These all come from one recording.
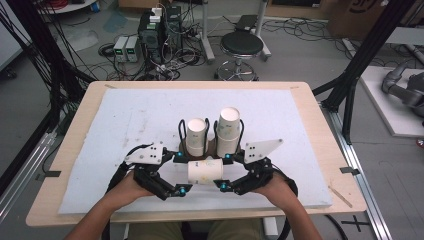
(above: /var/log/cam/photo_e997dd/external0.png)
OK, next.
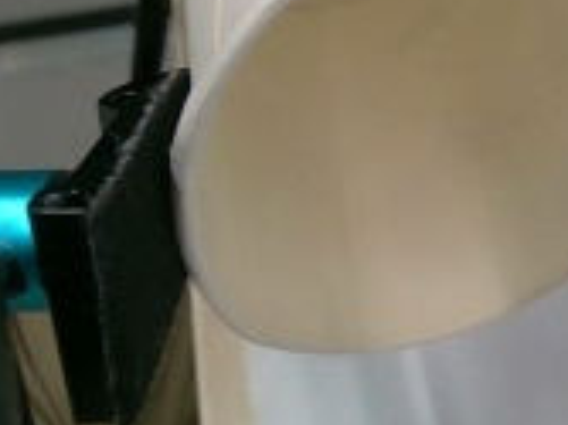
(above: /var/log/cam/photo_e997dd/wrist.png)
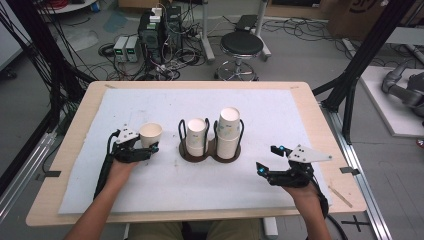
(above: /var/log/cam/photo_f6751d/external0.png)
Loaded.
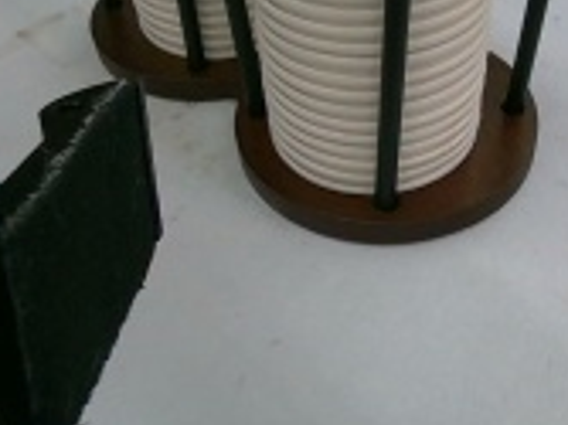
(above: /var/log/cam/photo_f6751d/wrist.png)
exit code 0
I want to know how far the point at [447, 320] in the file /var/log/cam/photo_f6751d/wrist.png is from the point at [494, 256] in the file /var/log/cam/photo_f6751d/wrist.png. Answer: ~29 millimeters
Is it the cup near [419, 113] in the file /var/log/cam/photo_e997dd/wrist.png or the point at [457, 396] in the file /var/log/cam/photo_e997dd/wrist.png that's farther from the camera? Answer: the point at [457, 396] in the file /var/log/cam/photo_e997dd/wrist.png
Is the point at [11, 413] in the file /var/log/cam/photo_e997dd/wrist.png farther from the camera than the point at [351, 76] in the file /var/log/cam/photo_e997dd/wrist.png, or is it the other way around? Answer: the point at [351, 76] in the file /var/log/cam/photo_e997dd/wrist.png
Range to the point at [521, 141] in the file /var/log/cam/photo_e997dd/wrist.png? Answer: ~112 millimeters
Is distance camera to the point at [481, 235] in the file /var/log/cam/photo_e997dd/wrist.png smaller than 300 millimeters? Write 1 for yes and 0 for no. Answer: 1
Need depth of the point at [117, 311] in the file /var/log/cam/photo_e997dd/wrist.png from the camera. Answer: ~77 millimeters
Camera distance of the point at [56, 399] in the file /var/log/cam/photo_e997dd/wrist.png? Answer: ~365 millimeters
